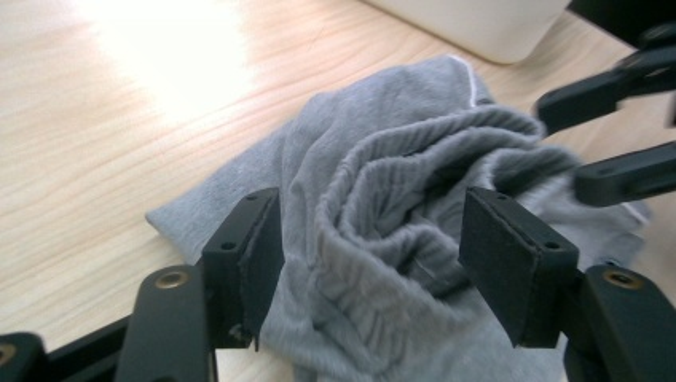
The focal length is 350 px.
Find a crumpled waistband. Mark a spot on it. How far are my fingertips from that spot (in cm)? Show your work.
Where the fingertips would meet: pixel (369, 211), depth ≈ 11.2 cm
Crumpled waistband: pixel (397, 183), depth ≈ 14.0 cm
Ahead = object depth - fingertip depth = 14.0 - 11.2 = 2.8 cm
Right of the fingertips ≈ 1.4 cm
Down from the fingertips ≈ -0.9 cm
Distance = √(ahead² + right² + down²) = √(2.8² + 1.4² + (-0.9)²) = 3.3 cm
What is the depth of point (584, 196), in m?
0.122
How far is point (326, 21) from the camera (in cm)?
31.5
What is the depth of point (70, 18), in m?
0.262
